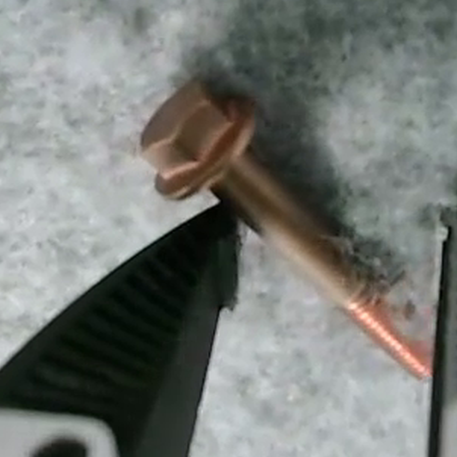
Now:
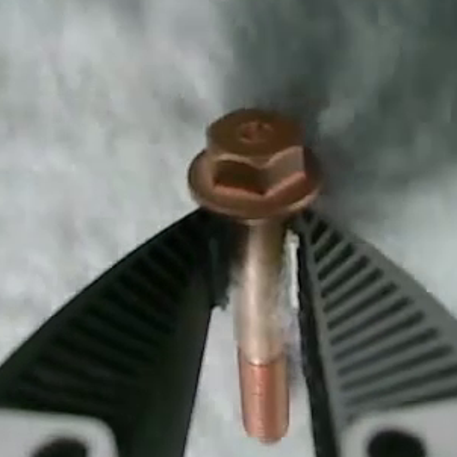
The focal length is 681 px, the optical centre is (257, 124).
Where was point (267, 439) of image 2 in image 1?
out of view
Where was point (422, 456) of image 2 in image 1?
on the gripper
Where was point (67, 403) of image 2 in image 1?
on the gripper
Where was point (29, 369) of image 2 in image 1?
on the gripper
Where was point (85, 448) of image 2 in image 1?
on the gripper
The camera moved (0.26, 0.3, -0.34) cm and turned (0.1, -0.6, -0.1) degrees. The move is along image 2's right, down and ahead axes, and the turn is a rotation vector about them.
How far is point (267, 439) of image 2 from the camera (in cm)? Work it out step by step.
Match in image 1: out of view, so can't triangulate
Estimated depth ≈ 14.0 cm
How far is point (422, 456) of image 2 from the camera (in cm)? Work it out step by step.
Match in image 1: it moves with the camera, so can't triangulate
Estimated depth ≈ 7.0 cm
